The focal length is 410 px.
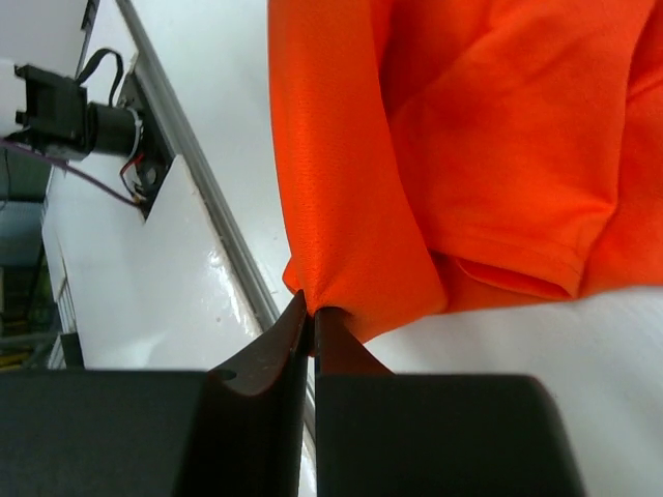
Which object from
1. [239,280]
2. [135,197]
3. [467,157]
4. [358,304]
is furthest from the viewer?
[135,197]

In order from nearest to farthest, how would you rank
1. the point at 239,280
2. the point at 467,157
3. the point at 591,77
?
the point at 591,77, the point at 467,157, the point at 239,280

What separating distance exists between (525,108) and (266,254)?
0.235 m

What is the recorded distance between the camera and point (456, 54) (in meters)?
0.214

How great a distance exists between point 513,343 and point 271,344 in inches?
6.43

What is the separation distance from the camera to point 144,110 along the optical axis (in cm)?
51.5

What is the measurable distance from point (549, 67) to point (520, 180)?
5.1 centimetres

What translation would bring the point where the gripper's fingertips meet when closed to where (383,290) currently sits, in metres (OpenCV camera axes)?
(0.026, -0.003, 0.006)

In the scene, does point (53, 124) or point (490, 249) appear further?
point (53, 124)

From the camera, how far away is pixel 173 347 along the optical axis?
47.5 centimetres

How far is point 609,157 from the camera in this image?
0.556ft

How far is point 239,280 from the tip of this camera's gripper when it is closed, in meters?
0.251

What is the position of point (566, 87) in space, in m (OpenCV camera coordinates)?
(0.103, -0.074, 0.177)

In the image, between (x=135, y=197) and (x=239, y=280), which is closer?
(x=239, y=280)

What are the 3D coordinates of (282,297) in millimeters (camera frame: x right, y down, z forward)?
(-42, 36, 344)

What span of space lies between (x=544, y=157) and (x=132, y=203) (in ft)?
1.685

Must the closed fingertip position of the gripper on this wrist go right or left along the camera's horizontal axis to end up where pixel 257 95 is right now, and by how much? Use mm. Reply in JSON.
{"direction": "left", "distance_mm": 61}

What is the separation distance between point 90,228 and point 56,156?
0.898 feet

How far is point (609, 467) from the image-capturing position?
184 mm

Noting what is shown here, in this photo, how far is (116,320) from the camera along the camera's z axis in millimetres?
618

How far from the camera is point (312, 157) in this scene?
13.5 cm

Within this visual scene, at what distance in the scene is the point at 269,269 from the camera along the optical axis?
1.166 ft

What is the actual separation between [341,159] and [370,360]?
0.077m

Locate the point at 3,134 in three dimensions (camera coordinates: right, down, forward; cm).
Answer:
(-33.2, -12.2, 40.6)

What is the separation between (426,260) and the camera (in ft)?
0.600

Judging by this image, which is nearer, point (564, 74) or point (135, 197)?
point (564, 74)

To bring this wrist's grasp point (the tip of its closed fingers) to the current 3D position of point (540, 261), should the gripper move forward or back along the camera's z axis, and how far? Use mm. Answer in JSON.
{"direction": "forward", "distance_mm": 35}
